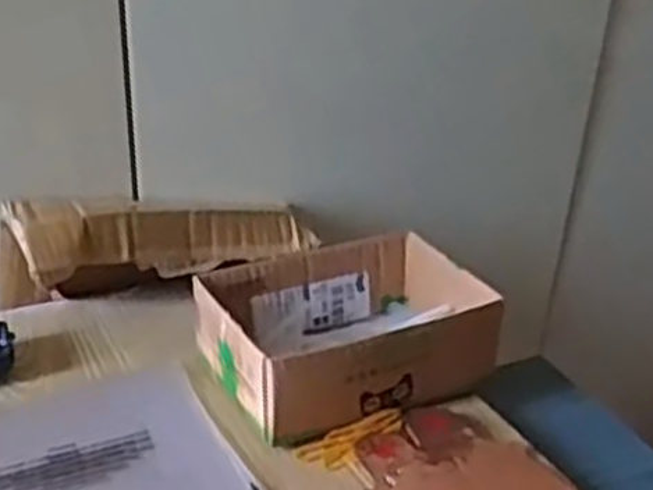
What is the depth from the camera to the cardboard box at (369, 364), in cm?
70.4
